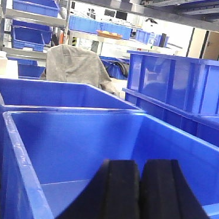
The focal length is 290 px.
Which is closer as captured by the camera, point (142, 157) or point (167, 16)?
point (142, 157)

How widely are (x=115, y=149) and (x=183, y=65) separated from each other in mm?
343

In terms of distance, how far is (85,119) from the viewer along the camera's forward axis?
0.670m

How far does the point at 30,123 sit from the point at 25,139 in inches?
1.31

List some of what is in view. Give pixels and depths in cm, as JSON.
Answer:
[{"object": "open bright-blue bin", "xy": [100, 144], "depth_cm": 70.5}]

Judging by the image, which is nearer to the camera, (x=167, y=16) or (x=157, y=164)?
(x=157, y=164)

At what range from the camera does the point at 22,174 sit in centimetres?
32.9

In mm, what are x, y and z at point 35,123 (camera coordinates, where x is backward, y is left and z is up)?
(-623, 150, -29)

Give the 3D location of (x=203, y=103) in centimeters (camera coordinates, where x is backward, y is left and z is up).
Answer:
(-83.0, -27.2, 1.8)

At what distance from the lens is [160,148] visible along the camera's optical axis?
0.644m

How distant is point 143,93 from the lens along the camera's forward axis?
3.497ft

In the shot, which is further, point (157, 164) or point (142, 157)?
point (142, 157)

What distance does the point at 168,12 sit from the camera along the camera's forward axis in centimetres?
115.5

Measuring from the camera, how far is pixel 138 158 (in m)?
0.701

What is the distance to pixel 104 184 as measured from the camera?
100 millimetres

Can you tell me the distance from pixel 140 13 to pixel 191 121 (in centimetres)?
50.7

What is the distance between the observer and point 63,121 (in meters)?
0.652

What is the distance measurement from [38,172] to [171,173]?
560mm
